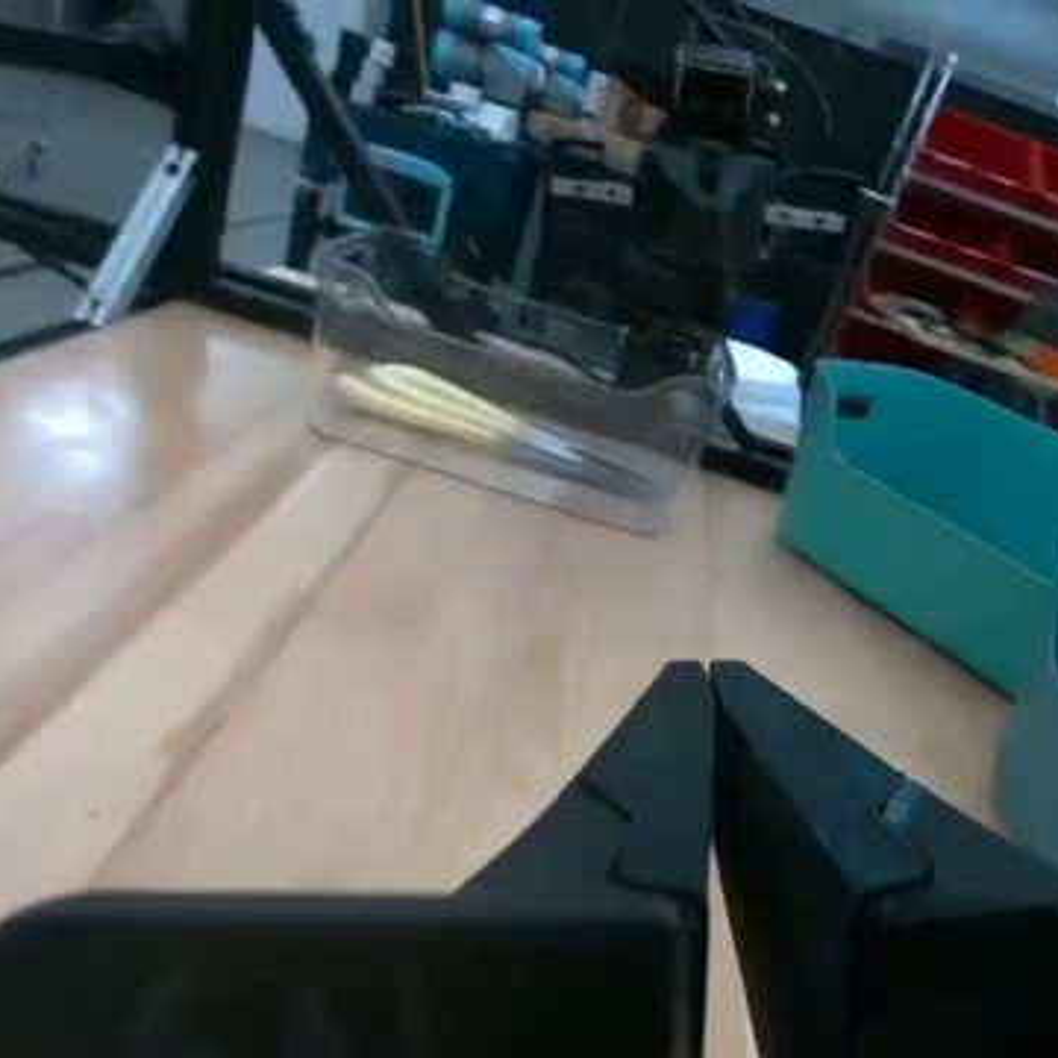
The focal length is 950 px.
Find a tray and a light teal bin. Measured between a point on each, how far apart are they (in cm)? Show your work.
Tray: pixel (627, 483), depth ≈ 56.1 cm
Light teal bin: pixel (947, 571), depth ≈ 53.6 cm
Difference across the image ≈ 18.7 cm
Depth difference = 56.1 - 53.6 = 2.5 cm
Distance = √(difference across the image² + depth difference²) = √(18.7² + 2.5²) = 18.9 cm
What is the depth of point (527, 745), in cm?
36.3
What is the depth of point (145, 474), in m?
0.455
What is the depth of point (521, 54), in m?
2.467
